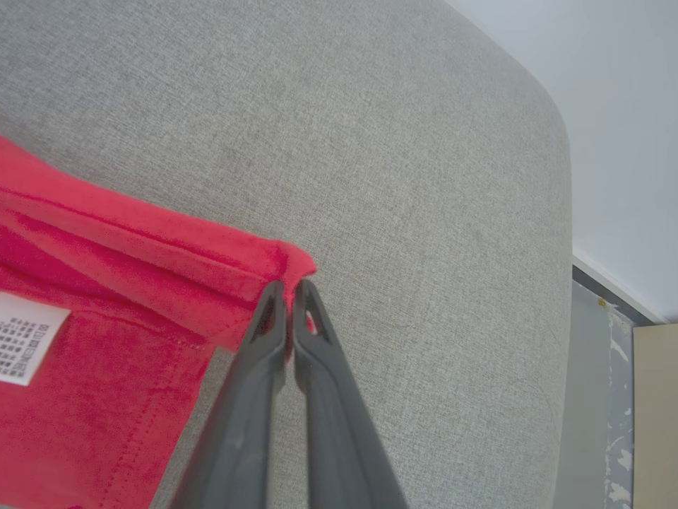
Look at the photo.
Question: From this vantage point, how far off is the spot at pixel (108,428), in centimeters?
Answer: 12.0 cm, roughly.

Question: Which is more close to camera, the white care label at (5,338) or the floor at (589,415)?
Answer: Pretty sure it's the white care label.

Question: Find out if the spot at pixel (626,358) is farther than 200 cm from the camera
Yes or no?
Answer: No.

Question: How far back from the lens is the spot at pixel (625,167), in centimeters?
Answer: Roughly 60.7 cm.

